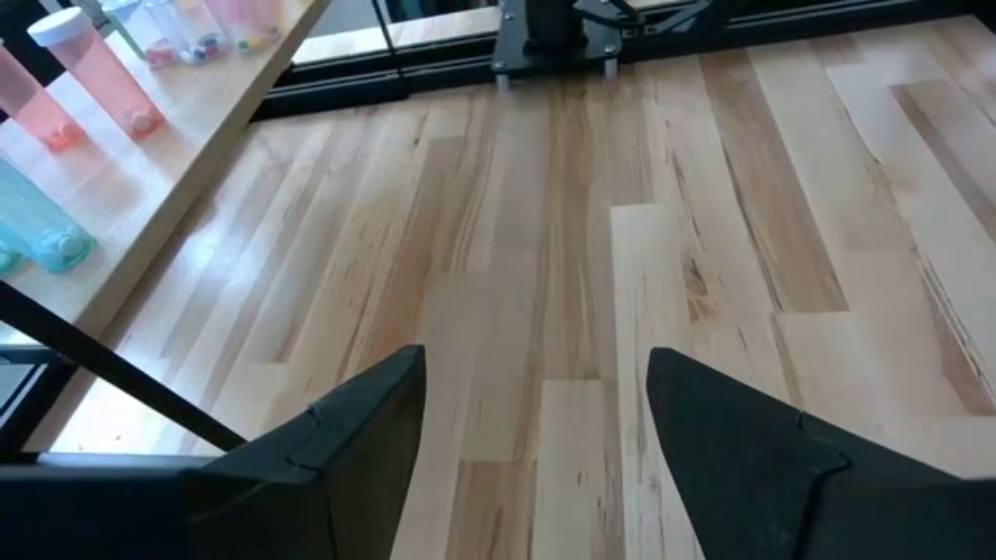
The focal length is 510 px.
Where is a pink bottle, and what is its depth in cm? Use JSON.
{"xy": [64, 31], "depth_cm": 25.2}
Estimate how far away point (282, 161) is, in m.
0.51
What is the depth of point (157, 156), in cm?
26.1
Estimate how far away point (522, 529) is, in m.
0.25
